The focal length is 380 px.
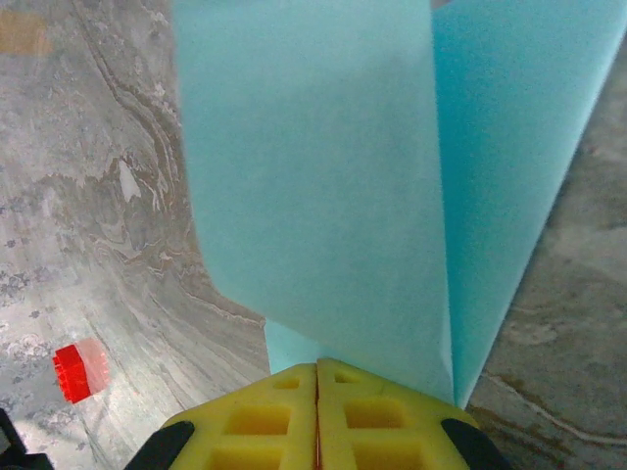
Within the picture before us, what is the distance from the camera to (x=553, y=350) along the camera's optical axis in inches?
2.11

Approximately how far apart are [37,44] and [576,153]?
0.857ft

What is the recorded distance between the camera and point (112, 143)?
0.532ft

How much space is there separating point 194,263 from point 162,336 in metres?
0.07

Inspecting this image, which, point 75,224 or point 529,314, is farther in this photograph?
point 75,224

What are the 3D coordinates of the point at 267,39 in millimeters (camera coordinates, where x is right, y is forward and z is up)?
(-10, 78, 40)

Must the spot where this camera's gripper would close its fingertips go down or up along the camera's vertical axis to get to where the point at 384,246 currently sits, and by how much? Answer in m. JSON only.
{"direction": "up", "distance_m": 0.033}

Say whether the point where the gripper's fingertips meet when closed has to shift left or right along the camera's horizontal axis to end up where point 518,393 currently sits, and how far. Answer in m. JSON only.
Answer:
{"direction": "right", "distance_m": 0.031}

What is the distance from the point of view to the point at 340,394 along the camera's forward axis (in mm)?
73

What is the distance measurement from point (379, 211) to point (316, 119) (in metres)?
0.02

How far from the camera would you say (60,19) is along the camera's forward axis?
6.64 inches

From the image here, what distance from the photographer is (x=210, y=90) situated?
3.87 inches

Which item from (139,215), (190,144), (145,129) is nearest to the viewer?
(190,144)

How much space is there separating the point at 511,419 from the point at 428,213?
0.04m

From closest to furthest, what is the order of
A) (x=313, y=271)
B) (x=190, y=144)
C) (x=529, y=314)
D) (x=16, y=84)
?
(x=529, y=314) → (x=313, y=271) → (x=190, y=144) → (x=16, y=84)

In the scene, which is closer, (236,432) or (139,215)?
(236,432)

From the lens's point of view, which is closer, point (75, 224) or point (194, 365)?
point (194, 365)

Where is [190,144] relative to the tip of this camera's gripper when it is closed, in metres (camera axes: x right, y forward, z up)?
(-0.038, 0.020, 0.062)

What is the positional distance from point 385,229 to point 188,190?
0.08 meters

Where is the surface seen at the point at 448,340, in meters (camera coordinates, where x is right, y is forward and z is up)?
(0.023, 0.065, -0.018)

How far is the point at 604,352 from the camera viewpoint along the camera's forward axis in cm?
4.9

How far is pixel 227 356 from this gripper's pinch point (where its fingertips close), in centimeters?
5.2

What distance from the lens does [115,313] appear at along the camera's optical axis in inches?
9.62

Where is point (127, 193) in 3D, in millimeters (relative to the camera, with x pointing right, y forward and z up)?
(-81, 164, 18)

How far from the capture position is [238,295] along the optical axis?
0.12 m

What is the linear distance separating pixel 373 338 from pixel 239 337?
59mm

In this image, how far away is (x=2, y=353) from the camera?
56.1cm
